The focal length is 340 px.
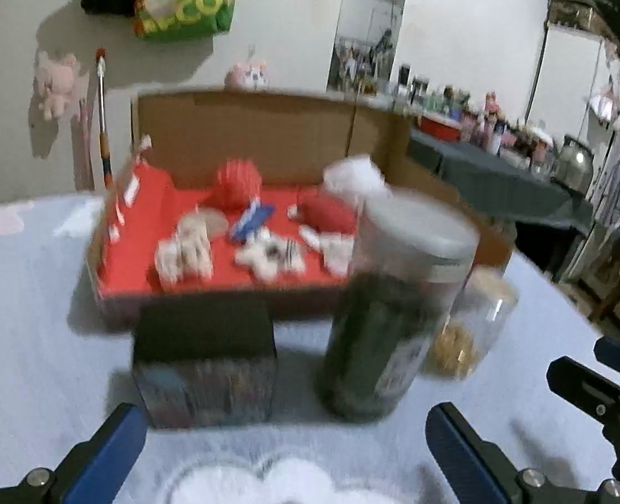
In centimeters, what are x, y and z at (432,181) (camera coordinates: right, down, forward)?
(14.2, -8.5, 37.5)

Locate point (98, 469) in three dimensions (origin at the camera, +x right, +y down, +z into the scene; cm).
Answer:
(-5.3, 5.3, 6.0)

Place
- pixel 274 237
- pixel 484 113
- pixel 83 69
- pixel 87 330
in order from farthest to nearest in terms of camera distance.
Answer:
1. pixel 484 113
2. pixel 83 69
3. pixel 274 237
4. pixel 87 330

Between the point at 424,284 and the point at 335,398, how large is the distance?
89 mm

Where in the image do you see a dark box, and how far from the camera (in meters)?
(203, 361), 0.124 meters

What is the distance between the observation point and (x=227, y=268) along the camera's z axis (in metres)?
0.27

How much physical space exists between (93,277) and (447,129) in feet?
3.87

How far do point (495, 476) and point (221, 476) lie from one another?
0.422 feet

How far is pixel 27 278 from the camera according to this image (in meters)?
0.22

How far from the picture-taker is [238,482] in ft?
0.43

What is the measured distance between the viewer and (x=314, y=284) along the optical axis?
8.21 inches

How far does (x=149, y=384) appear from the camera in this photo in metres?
0.12

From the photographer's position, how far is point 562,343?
0.28 m

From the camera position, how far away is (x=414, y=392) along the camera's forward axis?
19.9cm

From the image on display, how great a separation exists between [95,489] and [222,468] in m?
0.10

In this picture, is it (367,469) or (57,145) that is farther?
(57,145)

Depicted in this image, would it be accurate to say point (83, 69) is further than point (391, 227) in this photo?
Yes

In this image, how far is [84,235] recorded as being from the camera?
28.5cm
